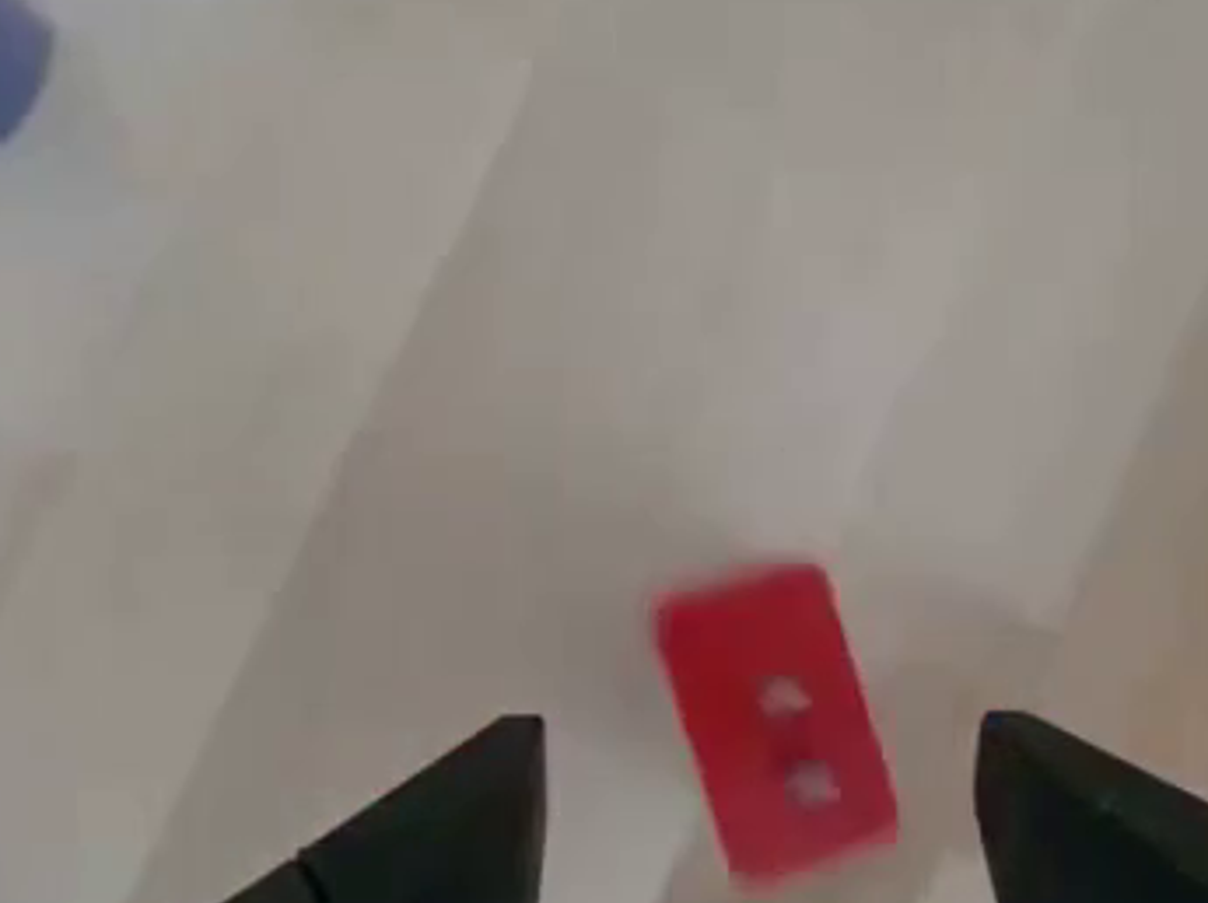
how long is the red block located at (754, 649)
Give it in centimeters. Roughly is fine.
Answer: I'd guess 4 centimeters.
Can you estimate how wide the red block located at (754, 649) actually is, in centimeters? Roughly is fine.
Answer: About 3 centimeters, judging by the image.
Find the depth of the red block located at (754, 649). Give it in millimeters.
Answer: Roughly 170 millimeters from the viewpoint.
